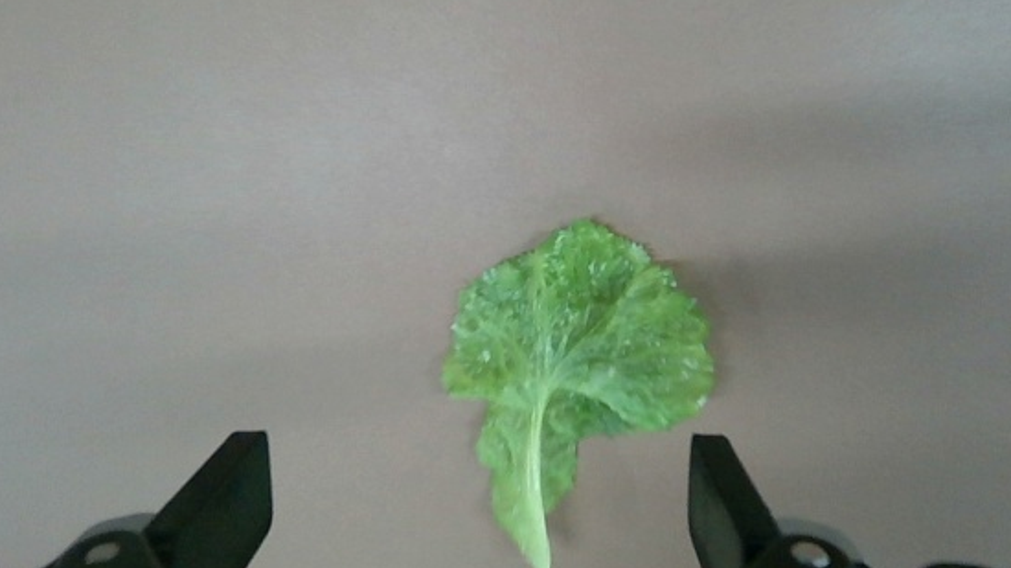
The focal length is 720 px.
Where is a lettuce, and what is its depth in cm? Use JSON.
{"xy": [576, 363], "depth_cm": 34.4}
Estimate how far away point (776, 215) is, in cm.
34.2
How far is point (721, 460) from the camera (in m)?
0.134
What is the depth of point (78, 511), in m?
0.405
